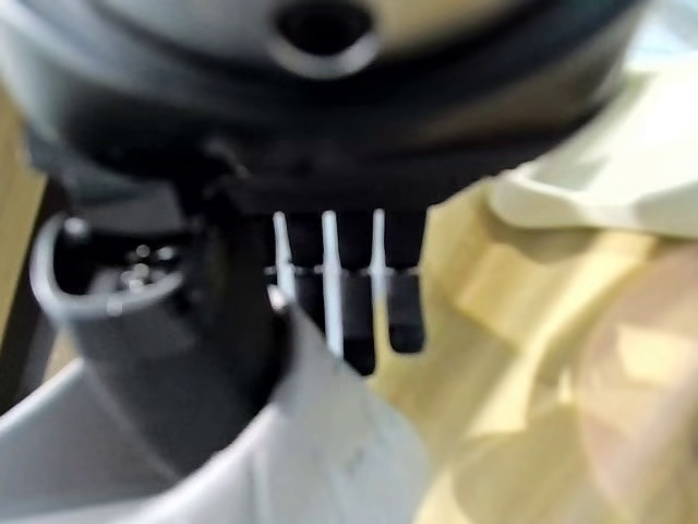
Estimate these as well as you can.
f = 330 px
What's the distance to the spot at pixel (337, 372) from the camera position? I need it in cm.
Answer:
8.2 cm
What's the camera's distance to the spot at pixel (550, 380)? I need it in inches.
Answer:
7.1 in
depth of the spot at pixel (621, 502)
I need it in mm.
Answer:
133 mm
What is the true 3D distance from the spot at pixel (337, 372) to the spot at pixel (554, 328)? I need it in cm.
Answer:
16.1 cm
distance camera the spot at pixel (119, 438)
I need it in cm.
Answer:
8.6 cm
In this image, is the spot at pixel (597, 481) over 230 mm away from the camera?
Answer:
No
